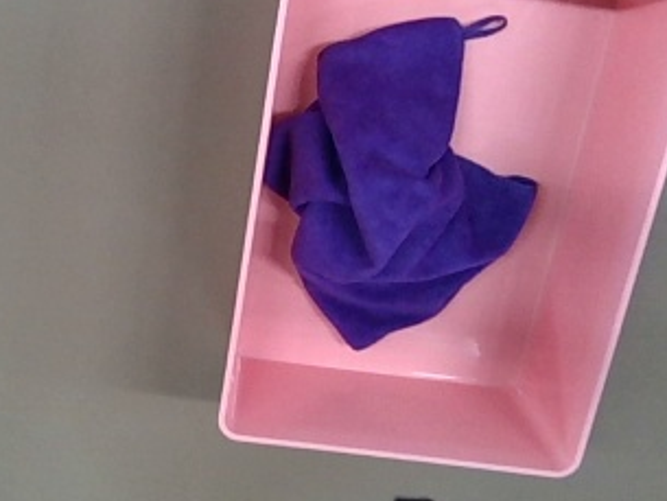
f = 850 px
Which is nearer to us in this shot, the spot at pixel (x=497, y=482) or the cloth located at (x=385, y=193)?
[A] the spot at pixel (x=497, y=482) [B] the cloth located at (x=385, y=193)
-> B
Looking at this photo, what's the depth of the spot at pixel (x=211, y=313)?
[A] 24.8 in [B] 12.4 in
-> A
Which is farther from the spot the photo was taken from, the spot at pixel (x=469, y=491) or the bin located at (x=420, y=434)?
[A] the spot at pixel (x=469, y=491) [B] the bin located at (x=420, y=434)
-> A
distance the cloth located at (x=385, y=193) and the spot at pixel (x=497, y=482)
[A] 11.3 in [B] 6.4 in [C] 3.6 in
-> A
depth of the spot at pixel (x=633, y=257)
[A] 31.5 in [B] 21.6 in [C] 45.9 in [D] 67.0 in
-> B
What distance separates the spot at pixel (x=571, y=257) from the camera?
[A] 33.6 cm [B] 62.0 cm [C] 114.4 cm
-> B
